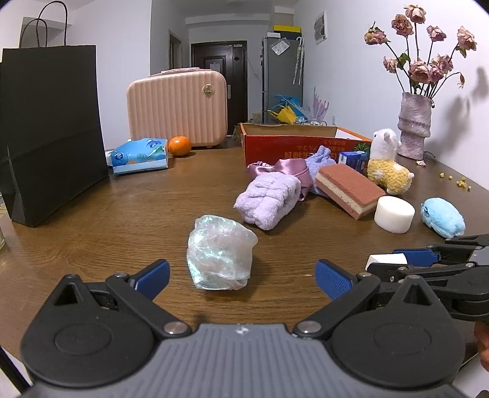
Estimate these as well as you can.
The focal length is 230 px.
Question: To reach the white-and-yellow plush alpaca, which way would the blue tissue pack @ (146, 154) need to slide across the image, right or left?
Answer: right

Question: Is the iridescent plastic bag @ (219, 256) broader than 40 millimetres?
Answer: yep

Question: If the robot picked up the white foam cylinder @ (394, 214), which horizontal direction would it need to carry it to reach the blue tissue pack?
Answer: left

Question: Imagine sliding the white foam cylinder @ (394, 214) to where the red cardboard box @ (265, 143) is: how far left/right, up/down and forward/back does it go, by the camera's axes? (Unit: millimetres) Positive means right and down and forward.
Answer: (-153, -146, 225)

